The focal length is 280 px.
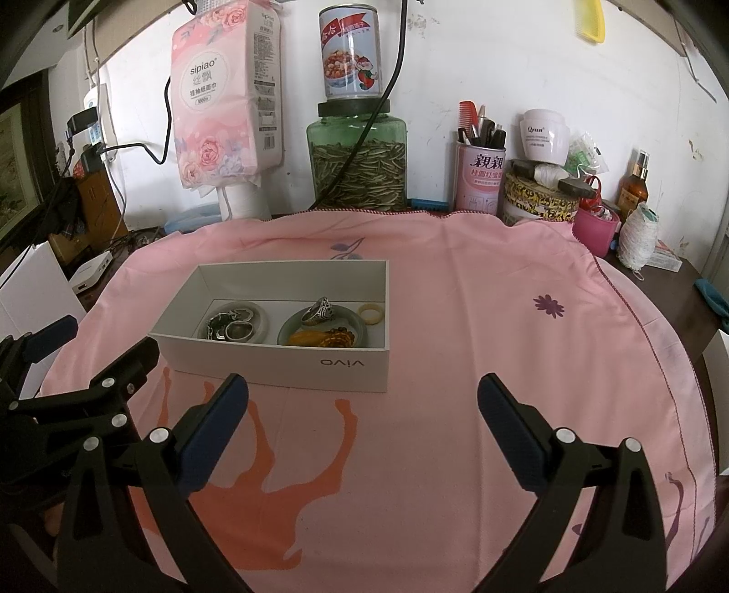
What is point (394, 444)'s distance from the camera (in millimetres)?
155

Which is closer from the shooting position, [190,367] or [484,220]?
[190,367]

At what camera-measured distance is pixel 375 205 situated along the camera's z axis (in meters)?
0.312

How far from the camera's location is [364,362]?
16.3 centimetres

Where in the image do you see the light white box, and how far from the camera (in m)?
[273, 361], 0.169 m

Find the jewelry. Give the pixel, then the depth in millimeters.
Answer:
(319,315), 214 millimeters

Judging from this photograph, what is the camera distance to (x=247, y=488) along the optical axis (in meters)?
0.132

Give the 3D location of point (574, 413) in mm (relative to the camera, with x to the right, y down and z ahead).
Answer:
(155, 84, 148)

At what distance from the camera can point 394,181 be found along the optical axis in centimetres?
29.8

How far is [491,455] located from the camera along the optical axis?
0.140 metres

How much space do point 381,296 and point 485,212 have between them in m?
0.190

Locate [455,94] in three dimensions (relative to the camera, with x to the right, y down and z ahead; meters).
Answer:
(0.121, -0.265, 0.278)

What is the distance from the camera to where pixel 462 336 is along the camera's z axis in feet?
0.705

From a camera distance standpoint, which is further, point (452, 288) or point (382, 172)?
point (382, 172)

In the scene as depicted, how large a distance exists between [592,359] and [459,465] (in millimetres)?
154

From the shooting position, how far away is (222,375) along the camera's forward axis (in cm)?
19.0

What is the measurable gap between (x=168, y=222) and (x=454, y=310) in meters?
0.493

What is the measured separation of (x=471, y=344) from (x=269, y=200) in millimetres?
375

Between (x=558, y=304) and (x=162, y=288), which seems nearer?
(x=558, y=304)
